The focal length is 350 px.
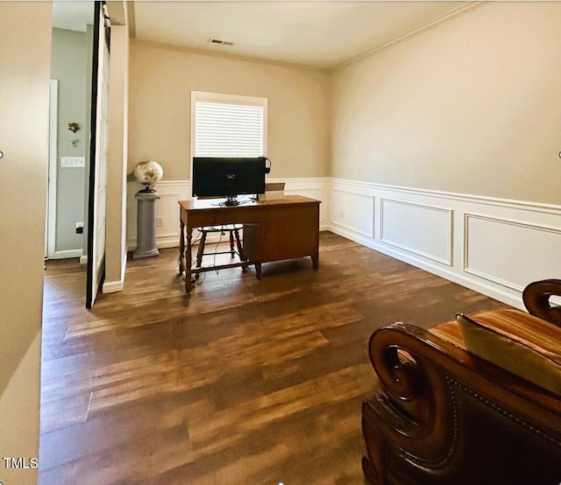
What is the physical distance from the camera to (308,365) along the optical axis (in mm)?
2066

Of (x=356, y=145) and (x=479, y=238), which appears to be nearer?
(x=479, y=238)

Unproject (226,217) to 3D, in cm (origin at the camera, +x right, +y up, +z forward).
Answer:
(-51, 24, 329)

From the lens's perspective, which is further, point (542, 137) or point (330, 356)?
point (542, 137)

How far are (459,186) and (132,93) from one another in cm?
400

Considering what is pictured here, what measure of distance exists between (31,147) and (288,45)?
432cm

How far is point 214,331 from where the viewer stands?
2.47m

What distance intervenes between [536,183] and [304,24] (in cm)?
279

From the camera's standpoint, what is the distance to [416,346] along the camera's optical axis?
1.03m

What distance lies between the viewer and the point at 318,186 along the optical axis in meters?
5.72

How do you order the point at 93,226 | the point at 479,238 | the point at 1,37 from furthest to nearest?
1. the point at 479,238
2. the point at 93,226
3. the point at 1,37

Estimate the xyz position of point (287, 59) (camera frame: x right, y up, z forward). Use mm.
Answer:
(106, 2619, 4945)

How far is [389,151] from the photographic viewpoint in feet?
14.4

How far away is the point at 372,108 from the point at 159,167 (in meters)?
2.90

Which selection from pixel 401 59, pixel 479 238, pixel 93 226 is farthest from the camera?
pixel 401 59

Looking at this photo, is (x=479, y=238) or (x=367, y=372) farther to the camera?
(x=479, y=238)

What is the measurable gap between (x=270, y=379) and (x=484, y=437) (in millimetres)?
1225

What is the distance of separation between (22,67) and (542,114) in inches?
131

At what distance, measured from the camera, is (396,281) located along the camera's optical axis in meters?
3.55

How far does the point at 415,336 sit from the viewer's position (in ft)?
3.41

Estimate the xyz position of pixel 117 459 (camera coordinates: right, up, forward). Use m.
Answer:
(-0.66, -0.87, 1.39)

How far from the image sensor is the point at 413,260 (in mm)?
4094

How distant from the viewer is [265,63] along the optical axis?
5.03 metres
